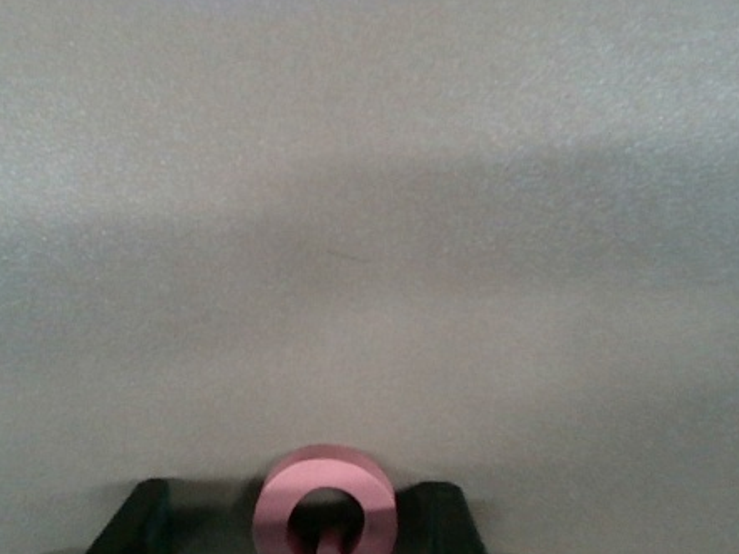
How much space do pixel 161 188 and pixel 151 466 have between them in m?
0.063

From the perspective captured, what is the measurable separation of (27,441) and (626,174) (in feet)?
0.480

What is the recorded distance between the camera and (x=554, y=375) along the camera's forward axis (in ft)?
0.481

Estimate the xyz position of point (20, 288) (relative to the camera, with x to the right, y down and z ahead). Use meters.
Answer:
(-0.077, 0.003, 0.140)

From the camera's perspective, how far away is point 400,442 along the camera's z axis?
147 mm

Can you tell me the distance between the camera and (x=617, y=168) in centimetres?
14.2

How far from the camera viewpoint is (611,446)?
14.9 cm

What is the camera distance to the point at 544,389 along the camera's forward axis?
147 millimetres

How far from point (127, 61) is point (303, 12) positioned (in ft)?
0.126

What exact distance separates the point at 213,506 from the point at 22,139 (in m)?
0.092

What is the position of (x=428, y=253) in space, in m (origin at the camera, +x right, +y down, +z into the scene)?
(0.013, -0.005, 0.142)

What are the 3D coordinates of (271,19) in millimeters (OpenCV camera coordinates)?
(-21, -54, 135)

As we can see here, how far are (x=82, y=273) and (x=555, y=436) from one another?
0.112 m

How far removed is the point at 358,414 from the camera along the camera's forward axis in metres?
0.146

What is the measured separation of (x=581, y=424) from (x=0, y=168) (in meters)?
0.140

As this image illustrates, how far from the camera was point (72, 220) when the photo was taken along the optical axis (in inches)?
5.45

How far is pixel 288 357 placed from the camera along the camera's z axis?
144 millimetres

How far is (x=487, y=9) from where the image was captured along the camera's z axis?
0.137m
